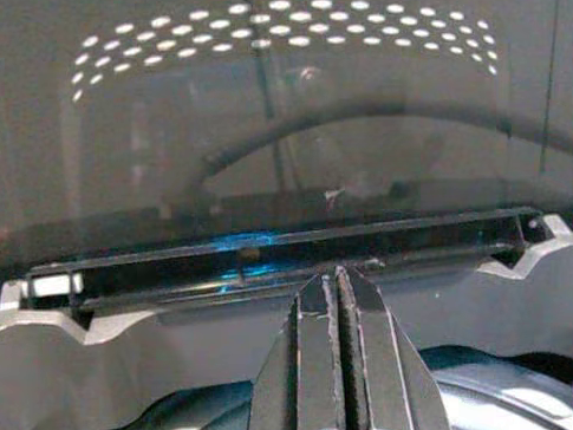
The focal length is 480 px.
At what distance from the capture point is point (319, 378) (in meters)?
0.075

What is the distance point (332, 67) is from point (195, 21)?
0.281ft

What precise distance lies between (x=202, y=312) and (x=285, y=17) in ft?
0.597

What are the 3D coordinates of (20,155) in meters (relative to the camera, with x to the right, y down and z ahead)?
(-0.152, -0.034, 0.269)

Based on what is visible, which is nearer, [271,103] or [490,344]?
[271,103]

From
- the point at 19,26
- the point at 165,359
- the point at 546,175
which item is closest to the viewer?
the point at 19,26

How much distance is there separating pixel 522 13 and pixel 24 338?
1.154ft

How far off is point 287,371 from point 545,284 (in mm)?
306

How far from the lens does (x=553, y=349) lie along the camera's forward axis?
0.353 m

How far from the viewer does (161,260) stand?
0.960 ft

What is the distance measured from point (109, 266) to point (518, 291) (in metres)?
0.270

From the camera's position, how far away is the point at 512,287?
12.98 inches

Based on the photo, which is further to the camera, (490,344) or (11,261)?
(490,344)

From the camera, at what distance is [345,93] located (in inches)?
11.97

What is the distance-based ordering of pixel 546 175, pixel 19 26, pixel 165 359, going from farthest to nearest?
pixel 546 175, pixel 165 359, pixel 19 26

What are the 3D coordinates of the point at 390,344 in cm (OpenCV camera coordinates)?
(1.7, 2.2, 8.0)

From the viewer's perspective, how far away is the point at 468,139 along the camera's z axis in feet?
1.094

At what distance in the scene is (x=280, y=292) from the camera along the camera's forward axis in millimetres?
299

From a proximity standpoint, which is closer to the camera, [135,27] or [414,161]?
[135,27]

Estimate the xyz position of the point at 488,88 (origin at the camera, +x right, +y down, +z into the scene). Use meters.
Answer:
(0.133, -0.084, 0.322)

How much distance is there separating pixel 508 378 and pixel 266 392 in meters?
0.369

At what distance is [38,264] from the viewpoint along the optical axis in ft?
0.955

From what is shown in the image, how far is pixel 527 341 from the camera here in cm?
35.1
